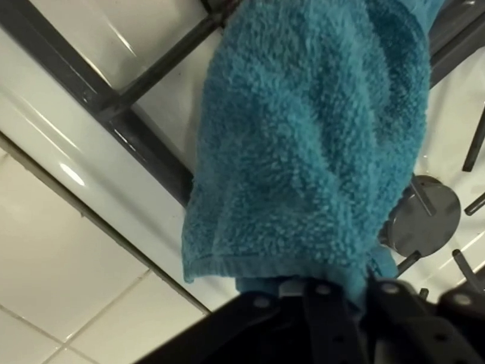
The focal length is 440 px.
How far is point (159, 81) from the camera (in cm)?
26.7
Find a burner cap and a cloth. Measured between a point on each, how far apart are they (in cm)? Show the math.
Burner cap: pixel (426, 218), depth ~ 35.6 cm
Cloth: pixel (312, 149), depth ~ 13.8 cm
Difference in the image plane ~ 12.3 cm
Depth difference = 35.6 - 13.8 = 21.8 cm
Total distance = sqrt(difference in the image plane**2 + depth difference**2) = sqrt(12.3**2 + 21.8**2) = 25.0 cm
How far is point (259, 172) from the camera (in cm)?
14.1
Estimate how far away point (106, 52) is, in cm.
25.2
